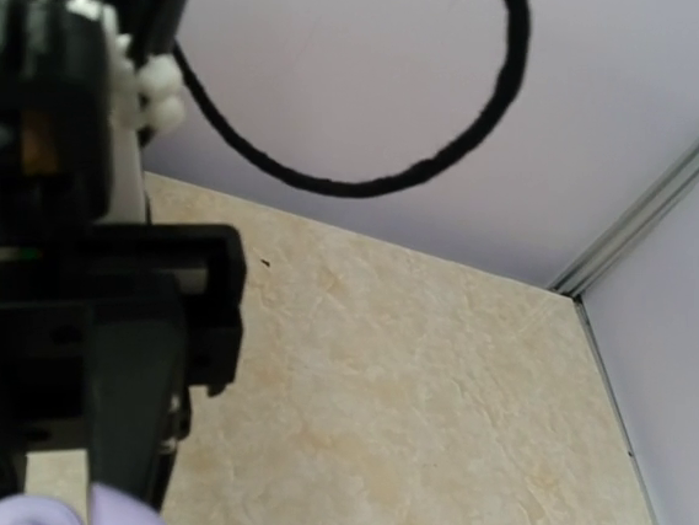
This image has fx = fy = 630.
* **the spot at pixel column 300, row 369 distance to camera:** 0.583 m
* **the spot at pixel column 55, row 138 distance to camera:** 0.084 m
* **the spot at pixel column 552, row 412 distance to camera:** 0.714 m
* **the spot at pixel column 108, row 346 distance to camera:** 0.124 m
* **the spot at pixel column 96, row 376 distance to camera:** 0.121 m
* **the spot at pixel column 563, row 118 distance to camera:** 0.723 m
